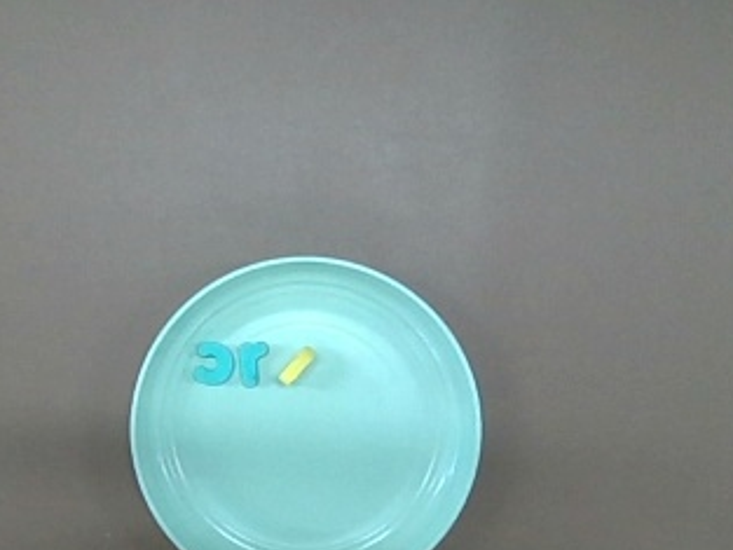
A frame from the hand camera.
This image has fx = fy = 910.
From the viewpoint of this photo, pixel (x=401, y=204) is 54 centimetres away.
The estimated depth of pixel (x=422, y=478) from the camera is 53 centimetres.
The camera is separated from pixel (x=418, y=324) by 52 centimetres.
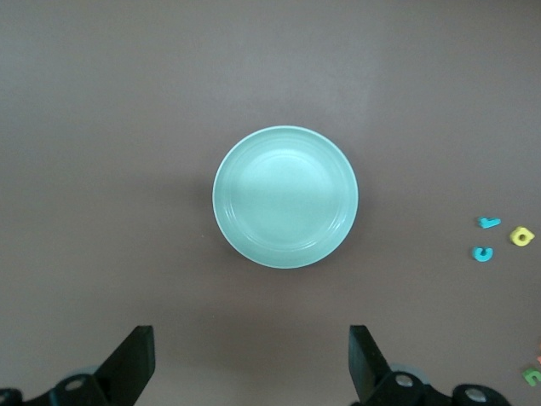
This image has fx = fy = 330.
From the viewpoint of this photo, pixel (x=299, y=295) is 50 centimetres away.
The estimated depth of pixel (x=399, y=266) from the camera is 49 centimetres.
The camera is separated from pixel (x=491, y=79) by 43 centimetres.
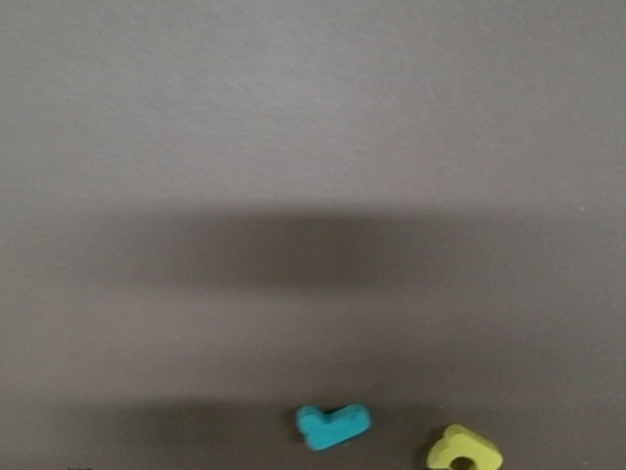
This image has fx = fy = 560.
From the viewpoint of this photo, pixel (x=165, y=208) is 20 centimetres away.
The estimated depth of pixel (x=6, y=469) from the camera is 22 centimetres.
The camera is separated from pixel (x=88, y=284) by 21 centimetres.
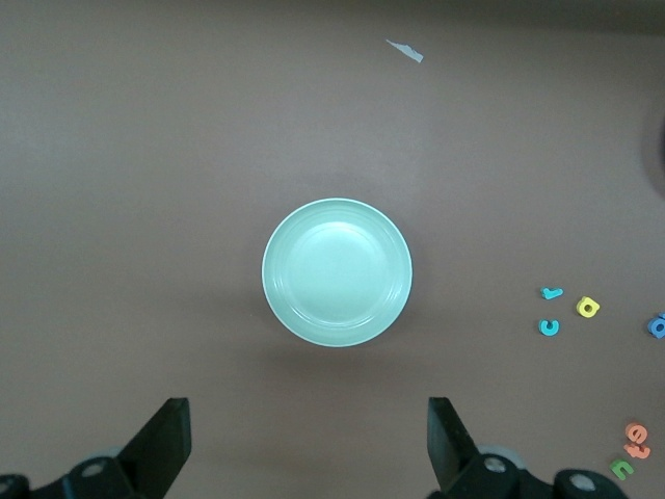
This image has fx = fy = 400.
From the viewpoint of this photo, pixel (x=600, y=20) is 53 centimetres away.
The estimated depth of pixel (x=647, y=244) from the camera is 55 centimetres.
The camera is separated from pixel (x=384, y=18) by 53 centimetres.
